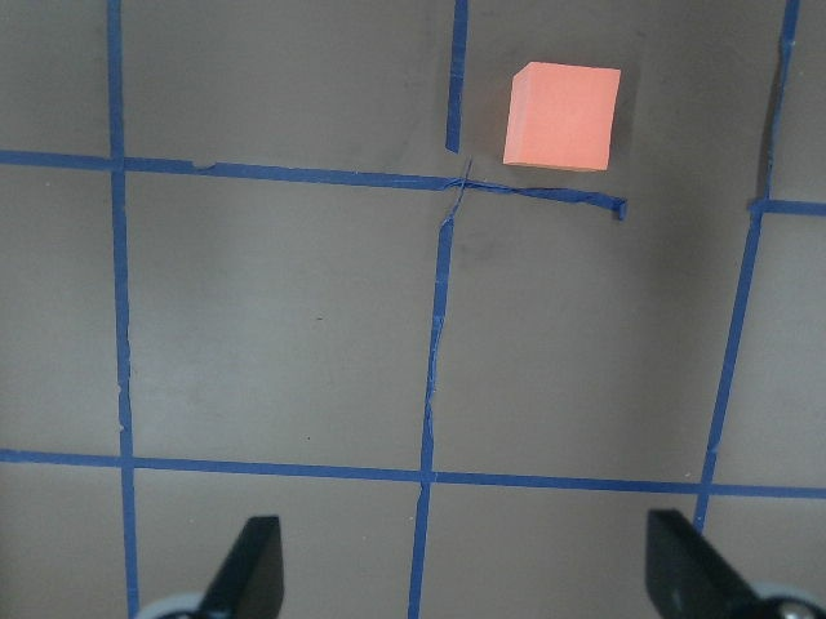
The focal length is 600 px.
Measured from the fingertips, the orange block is 0.293 meters away.
